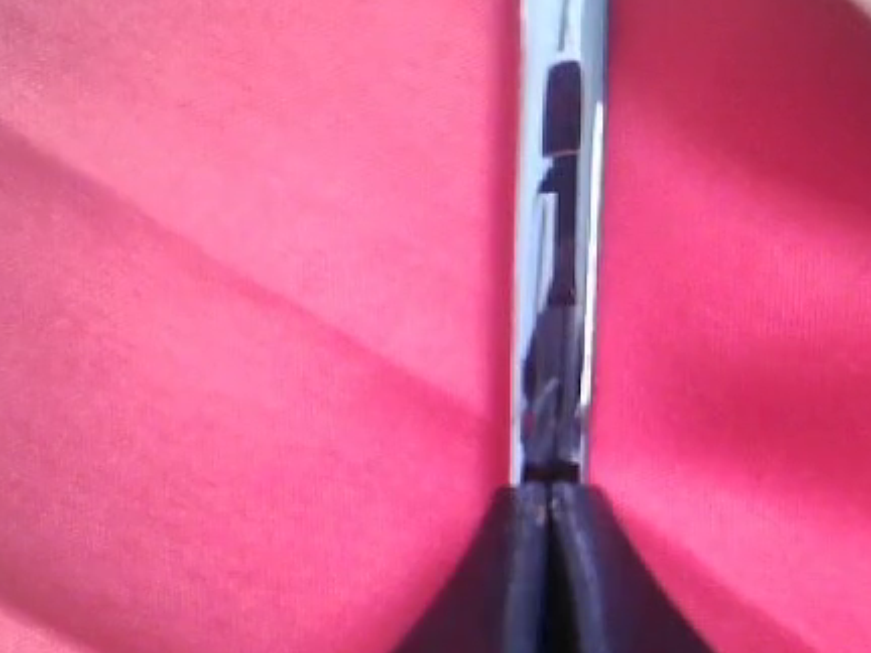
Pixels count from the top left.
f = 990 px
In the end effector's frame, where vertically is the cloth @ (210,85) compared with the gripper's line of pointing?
5.3 centimeters up
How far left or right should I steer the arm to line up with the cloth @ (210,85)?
4.2 centimeters left
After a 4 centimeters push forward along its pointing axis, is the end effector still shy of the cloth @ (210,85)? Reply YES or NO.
NO
